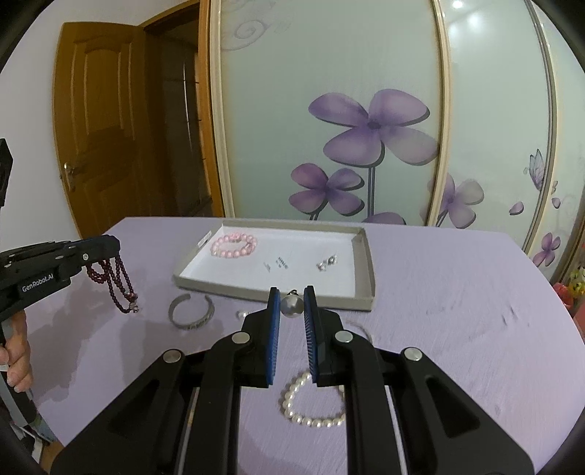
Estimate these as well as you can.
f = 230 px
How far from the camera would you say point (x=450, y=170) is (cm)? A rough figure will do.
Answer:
70
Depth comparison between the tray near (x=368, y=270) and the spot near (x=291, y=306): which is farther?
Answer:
tray
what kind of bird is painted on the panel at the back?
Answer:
It's not a bird, the panel shows large purple flowers.
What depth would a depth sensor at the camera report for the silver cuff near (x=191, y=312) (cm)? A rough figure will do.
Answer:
28
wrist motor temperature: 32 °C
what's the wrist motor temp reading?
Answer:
32 °C
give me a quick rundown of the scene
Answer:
A pale table has a white tray and scattered jewellery-like pieces on it, with black gripper fingers in front, another black arm at the left holding a dark beaded strand, and flower-printed panels behind.
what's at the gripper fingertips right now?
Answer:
a small shiny round silver piece
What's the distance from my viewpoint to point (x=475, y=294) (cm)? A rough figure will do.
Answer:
27
